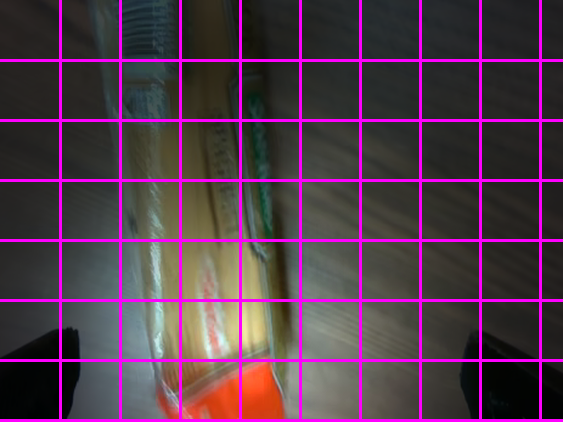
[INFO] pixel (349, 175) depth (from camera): 197 mm
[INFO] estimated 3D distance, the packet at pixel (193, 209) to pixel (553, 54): 169 mm
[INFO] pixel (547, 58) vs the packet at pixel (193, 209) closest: the packet at pixel (193, 209)
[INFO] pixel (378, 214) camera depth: 203 mm
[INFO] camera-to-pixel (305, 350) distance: 233 mm
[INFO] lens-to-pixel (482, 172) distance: 194 mm
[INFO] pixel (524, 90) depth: 181 mm
